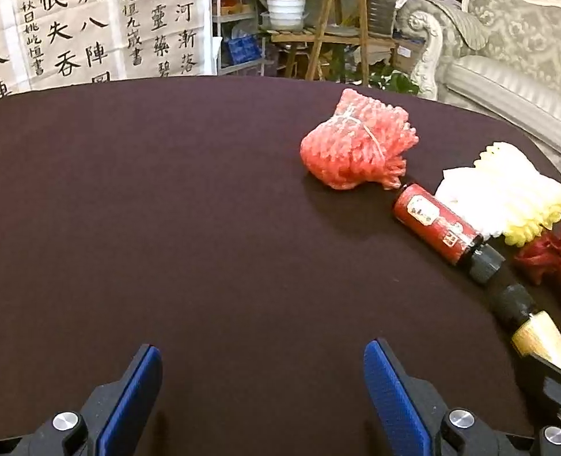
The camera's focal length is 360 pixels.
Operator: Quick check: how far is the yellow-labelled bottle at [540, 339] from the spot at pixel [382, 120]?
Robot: 148mm
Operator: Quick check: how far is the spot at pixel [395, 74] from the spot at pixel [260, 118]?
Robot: 1459mm
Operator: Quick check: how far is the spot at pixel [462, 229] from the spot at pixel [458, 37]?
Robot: 1697mm
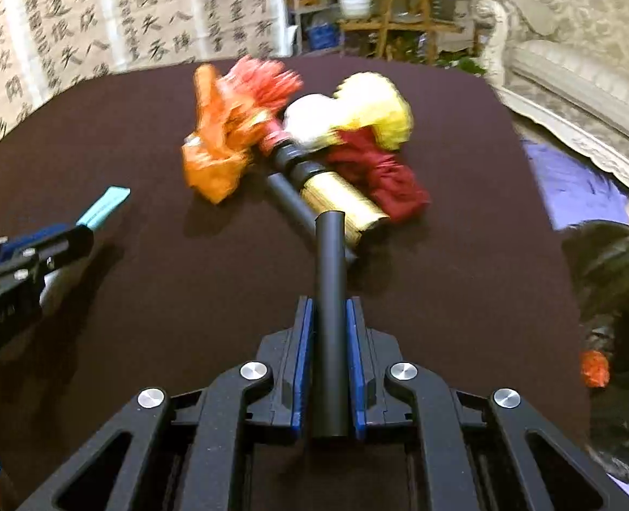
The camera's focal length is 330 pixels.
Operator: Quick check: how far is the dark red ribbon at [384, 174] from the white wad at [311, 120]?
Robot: 74mm
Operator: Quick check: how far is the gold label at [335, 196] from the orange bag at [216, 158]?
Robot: 81mm
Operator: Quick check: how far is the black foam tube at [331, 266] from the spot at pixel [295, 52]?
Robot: 1497mm
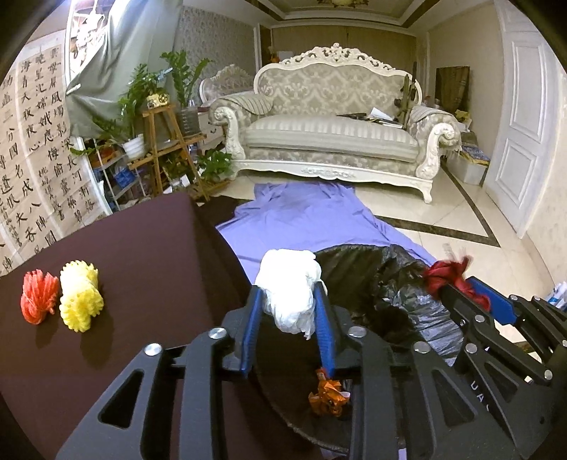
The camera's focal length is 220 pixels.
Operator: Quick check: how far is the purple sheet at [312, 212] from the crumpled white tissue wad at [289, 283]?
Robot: 1229mm
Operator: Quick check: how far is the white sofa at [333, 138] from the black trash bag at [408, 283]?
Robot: 1257mm
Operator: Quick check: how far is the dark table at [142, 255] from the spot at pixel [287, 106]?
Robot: 2000mm
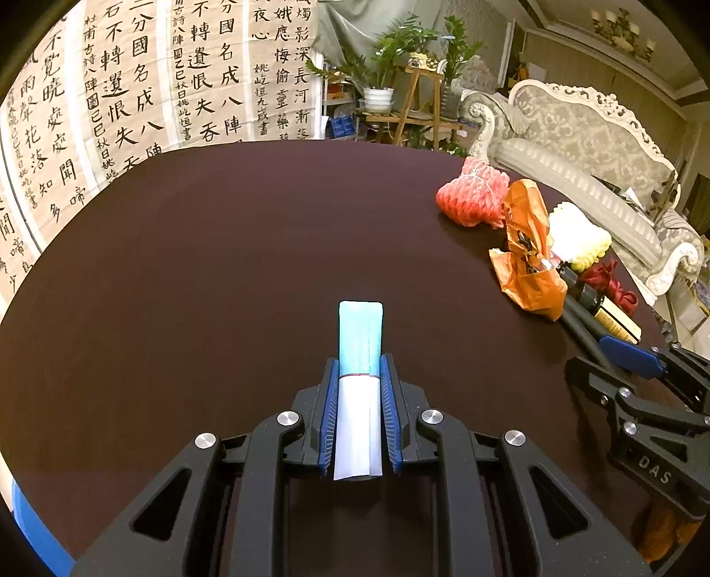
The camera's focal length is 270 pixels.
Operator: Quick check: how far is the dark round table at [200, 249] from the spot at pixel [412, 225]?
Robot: 169mm
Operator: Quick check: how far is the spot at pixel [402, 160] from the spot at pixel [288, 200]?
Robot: 174mm
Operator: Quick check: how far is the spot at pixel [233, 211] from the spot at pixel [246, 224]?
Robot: 30mm
